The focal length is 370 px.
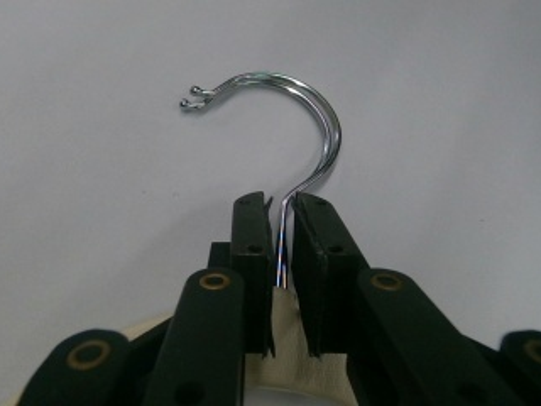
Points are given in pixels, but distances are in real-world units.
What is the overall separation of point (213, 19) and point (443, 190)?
108 mm

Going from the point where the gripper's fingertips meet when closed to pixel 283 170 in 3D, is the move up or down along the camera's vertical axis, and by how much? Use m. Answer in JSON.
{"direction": "up", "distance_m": 0.018}

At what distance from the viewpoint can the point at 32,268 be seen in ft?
0.32

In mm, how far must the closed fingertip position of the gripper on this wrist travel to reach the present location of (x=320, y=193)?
20

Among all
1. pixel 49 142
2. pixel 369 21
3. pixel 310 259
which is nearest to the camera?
pixel 310 259

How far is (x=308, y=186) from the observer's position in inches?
4.81

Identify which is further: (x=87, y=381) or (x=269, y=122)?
(x=269, y=122)

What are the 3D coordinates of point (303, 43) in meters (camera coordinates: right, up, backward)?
(0.013, 0.064, -0.147)

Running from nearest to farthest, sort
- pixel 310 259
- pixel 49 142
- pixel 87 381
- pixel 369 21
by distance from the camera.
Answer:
pixel 87 381 → pixel 310 259 → pixel 49 142 → pixel 369 21

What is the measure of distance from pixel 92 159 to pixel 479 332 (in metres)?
0.13

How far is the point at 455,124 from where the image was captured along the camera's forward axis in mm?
142

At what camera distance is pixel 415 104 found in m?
0.14

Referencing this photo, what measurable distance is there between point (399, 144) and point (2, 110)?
0.14 m

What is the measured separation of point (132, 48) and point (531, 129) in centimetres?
15.4

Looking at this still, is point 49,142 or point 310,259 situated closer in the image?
point 310,259

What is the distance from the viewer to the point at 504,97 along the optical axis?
0.498 ft

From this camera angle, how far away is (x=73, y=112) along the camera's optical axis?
0.12 metres

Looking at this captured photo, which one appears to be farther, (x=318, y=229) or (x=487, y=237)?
(x=487, y=237)

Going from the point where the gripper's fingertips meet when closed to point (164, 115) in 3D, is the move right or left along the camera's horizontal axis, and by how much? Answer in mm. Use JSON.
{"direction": "left", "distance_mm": 37}

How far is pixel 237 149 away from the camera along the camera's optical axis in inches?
4.85

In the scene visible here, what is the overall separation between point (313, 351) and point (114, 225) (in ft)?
0.22

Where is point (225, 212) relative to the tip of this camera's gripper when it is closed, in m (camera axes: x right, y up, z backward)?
(-0.015, 0.005, 0.000)

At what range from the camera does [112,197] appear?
10.9 centimetres

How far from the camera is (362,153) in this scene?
13.1cm

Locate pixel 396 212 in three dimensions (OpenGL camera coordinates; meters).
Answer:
(0.041, -0.003, -0.124)

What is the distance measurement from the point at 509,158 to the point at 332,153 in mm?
67

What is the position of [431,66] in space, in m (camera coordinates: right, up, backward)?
(0.065, 0.055, -0.152)
